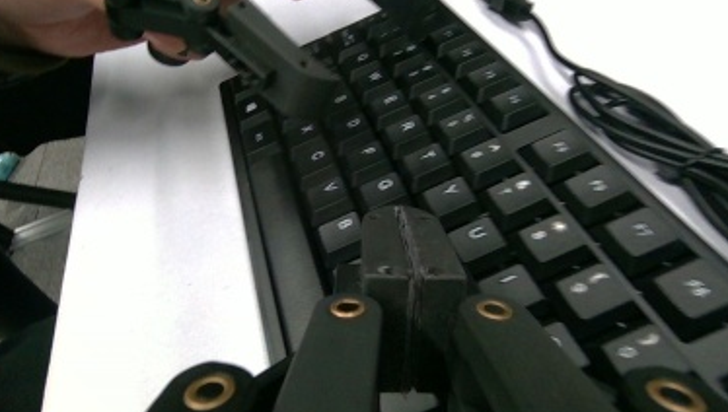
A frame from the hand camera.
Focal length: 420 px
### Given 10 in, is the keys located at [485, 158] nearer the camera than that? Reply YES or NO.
YES

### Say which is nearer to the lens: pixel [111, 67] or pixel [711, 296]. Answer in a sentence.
Pixel [711, 296] is closer.

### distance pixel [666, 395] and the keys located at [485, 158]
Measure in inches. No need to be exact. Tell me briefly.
4 in or so.

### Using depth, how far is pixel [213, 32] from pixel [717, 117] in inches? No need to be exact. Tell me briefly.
Roughly 8 in.

